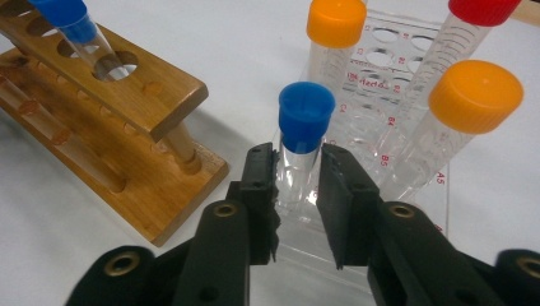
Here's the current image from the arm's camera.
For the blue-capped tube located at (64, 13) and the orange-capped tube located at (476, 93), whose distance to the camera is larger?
the blue-capped tube
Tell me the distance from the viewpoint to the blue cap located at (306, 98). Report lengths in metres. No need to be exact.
0.07 m
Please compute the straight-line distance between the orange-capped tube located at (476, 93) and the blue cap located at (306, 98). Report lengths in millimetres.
49 mm
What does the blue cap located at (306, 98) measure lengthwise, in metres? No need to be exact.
0.02 m
